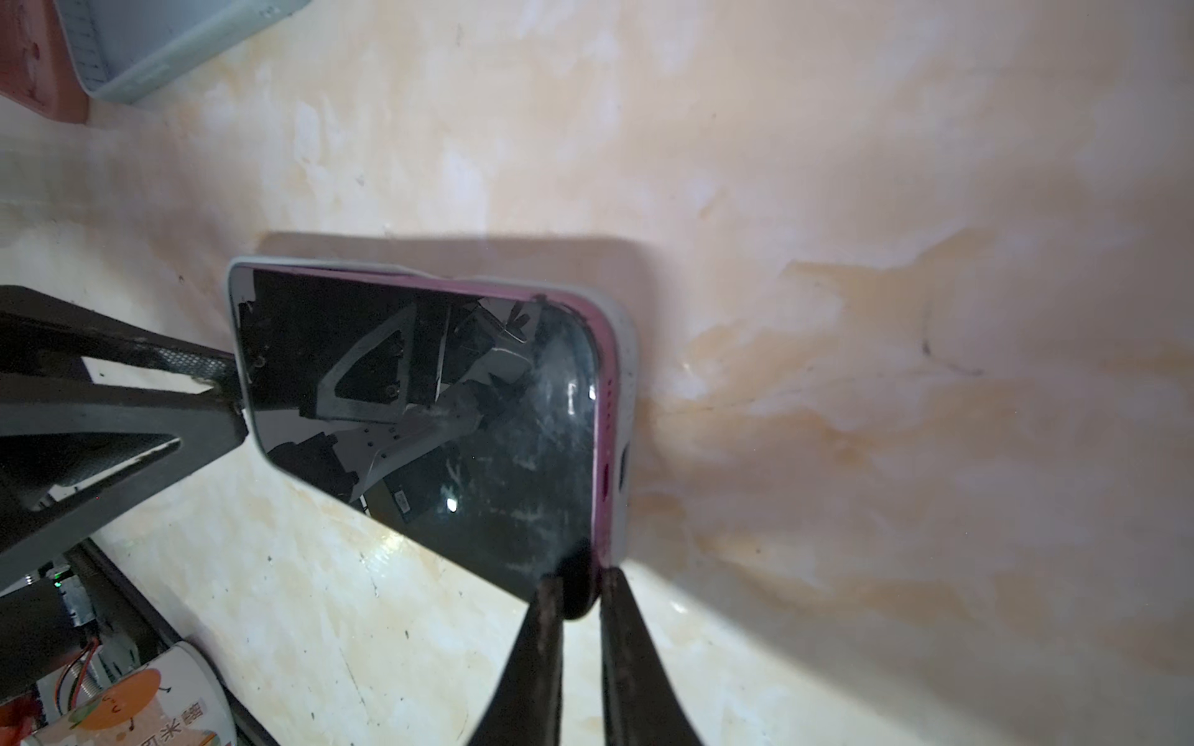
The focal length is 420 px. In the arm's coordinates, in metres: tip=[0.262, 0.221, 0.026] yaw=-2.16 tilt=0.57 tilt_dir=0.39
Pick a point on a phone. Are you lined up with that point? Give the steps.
Phone: at (441, 400)
Spot straight below the gripper: (574, 593)
Error right in the image: about -0.035 m
Error up in the image: about 0.038 m
Image right, in the arm's axes = (cos(yaw), sin(yaw)) = (cos(-2.16), sin(-2.16)) = (-0.556, -0.831)
Image up, in the arm's axes = (-sin(yaw), cos(yaw)) = (0.831, -0.556)
Move = error right * image right + error up * image up = -0.035 * (-0.556, -0.831) + 0.038 * (0.831, -0.556) = (0.051, 0.008) m
New position = tip + move = (0.262, 0.221) + (0.051, 0.008) = (0.313, 0.229) m
Length of the move = sqrt(0.051^2 + 0.008^2) = 0.052 m
Lined up (within 0.02 m)? 0.052 >= 0.02, so no
